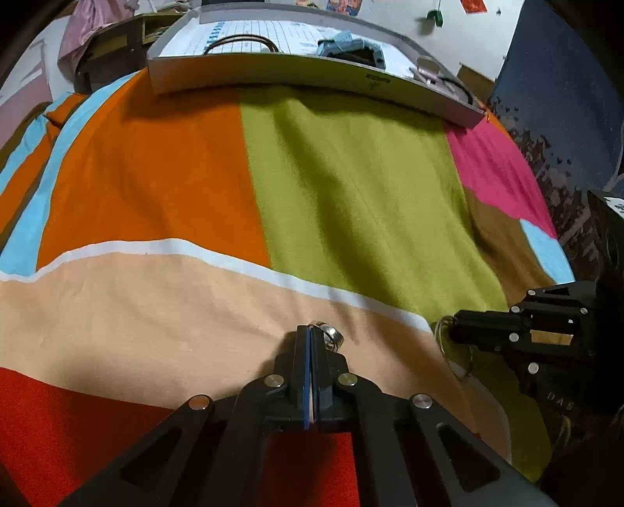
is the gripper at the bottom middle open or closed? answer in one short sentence it looks closed or very nearly closed.
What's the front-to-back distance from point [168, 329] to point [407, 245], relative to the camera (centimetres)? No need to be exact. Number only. 6
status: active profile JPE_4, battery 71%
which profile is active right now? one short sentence the active profile is JPE_4.
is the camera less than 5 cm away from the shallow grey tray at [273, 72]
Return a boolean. false
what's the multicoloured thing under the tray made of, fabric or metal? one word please fabric
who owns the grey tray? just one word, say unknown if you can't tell unknown
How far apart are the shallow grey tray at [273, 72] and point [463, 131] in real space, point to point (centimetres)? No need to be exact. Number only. 23
